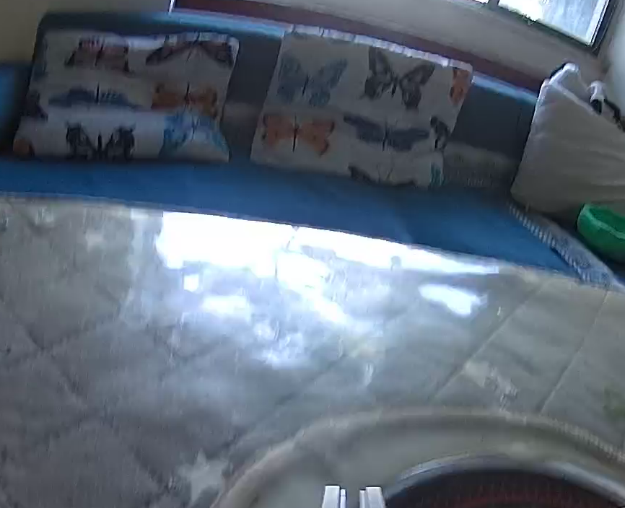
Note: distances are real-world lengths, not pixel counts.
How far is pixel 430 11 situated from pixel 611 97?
102.3 cm

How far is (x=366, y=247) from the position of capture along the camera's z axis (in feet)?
1.389

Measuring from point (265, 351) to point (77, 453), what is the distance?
11.7 centimetres

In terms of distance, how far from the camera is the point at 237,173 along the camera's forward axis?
1431 millimetres

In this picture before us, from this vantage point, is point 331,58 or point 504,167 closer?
point 331,58

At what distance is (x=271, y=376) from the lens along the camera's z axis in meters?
0.267

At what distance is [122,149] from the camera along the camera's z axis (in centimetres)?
135.4

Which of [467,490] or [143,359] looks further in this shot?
[143,359]

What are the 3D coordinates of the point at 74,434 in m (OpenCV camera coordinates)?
(-0.105, 0.073, 0.207)

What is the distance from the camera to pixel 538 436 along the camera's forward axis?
270 mm

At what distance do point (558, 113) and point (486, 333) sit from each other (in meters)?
1.685

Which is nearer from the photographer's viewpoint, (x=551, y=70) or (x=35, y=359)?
(x=35, y=359)

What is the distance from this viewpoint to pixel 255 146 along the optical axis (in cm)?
158.5

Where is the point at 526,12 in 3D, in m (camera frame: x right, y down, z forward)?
(1.064, -1.324, 2.457)

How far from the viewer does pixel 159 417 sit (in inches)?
8.93

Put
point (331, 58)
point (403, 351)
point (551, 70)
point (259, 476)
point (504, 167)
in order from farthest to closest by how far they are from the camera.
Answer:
1. point (551, 70)
2. point (504, 167)
3. point (331, 58)
4. point (403, 351)
5. point (259, 476)

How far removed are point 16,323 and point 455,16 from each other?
2496mm

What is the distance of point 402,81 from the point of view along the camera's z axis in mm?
1624

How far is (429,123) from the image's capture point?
1.674 metres

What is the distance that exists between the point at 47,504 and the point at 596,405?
32.3 centimetres

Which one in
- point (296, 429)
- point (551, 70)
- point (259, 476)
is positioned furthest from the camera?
point (551, 70)

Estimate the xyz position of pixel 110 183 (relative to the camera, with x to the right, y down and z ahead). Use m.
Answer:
(-0.479, -0.183, 1.211)

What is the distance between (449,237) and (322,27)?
1.111 meters
